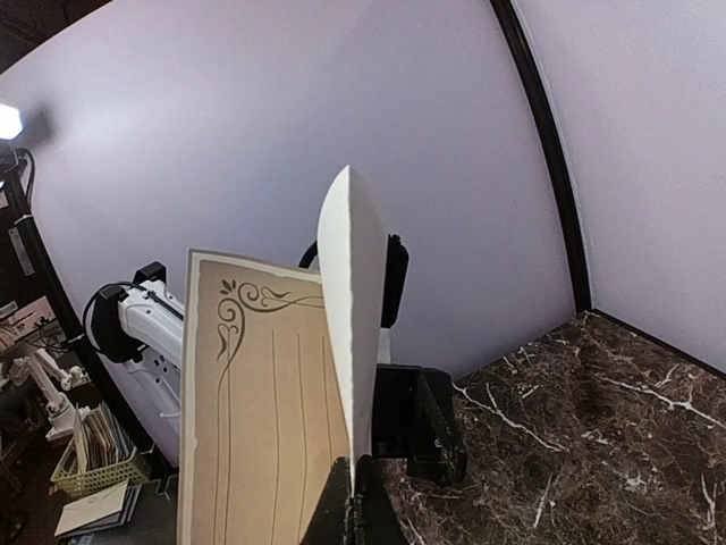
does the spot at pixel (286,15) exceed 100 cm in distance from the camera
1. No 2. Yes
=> 1.
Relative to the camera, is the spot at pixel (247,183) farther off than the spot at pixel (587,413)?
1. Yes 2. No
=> 1.
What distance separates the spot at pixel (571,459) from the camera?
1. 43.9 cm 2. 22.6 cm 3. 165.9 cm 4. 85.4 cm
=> 1.
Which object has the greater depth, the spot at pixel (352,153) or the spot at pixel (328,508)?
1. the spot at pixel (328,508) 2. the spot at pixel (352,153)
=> 2.
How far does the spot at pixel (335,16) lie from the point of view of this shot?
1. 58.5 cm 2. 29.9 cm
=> 1.
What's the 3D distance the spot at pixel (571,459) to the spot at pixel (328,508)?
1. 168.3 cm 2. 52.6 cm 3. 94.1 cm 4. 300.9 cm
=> 2.
